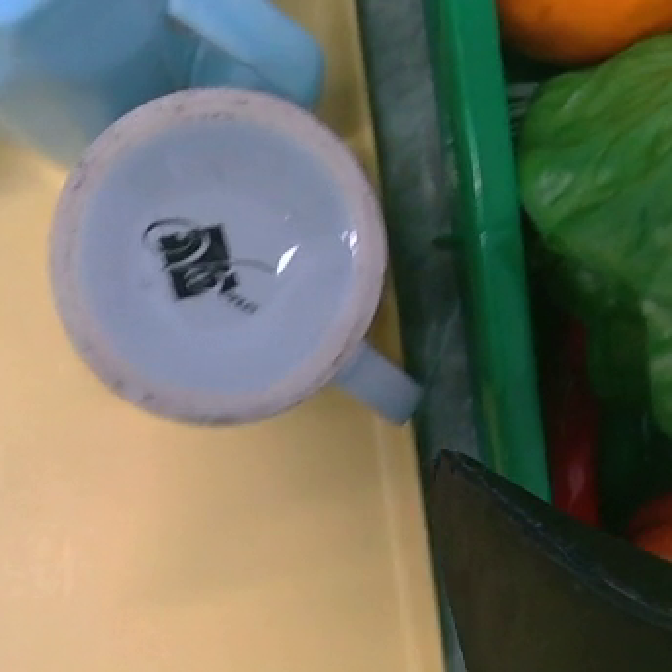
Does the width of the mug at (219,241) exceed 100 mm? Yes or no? no
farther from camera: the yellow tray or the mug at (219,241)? the yellow tray
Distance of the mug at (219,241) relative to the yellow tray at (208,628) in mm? 153 mm
